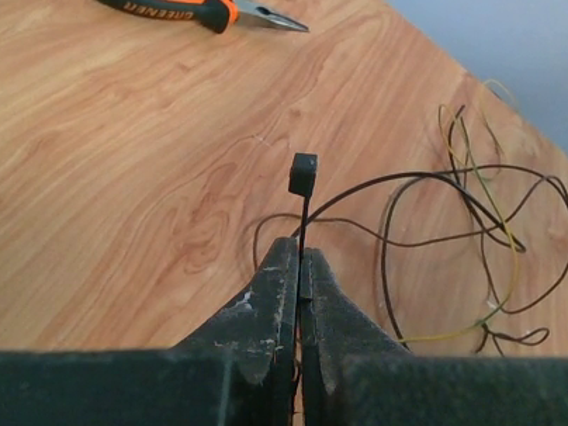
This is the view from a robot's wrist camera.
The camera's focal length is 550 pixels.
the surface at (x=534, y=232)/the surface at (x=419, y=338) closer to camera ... the surface at (x=419, y=338)
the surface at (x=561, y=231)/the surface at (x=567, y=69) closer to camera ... the surface at (x=561, y=231)
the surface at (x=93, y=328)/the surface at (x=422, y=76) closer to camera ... the surface at (x=93, y=328)
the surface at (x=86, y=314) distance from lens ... 23.5 centimetres
